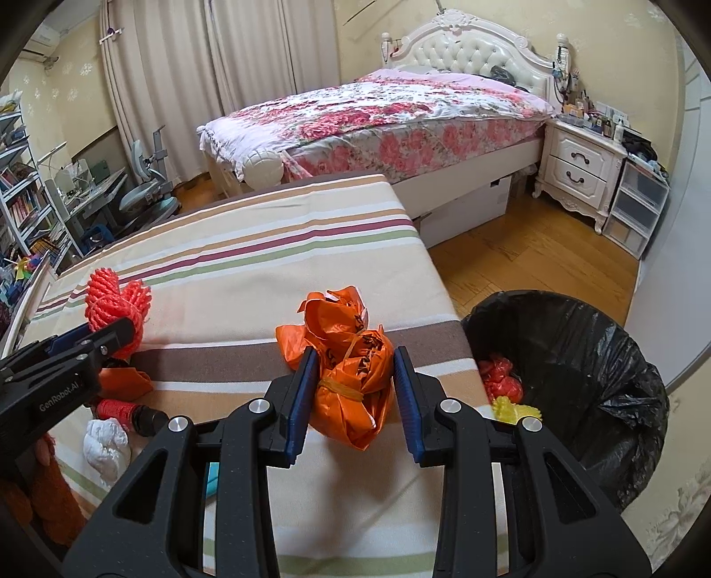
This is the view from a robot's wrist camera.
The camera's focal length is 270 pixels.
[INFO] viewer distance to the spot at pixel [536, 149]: 48 in
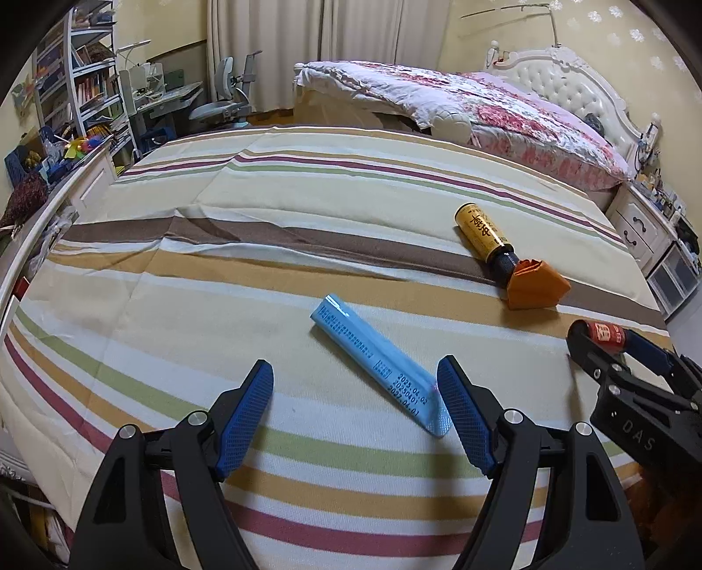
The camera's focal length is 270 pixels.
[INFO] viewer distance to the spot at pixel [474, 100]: 24 in
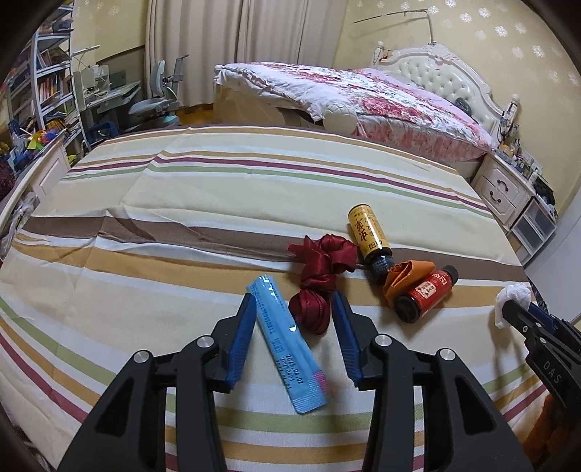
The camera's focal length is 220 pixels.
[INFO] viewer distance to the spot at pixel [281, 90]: 26 in
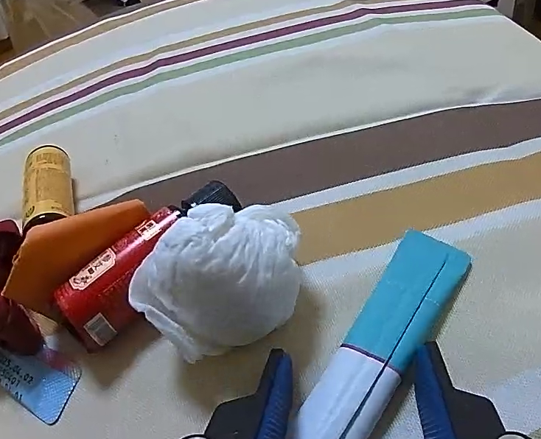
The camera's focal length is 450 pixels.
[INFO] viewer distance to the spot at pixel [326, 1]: 12 in
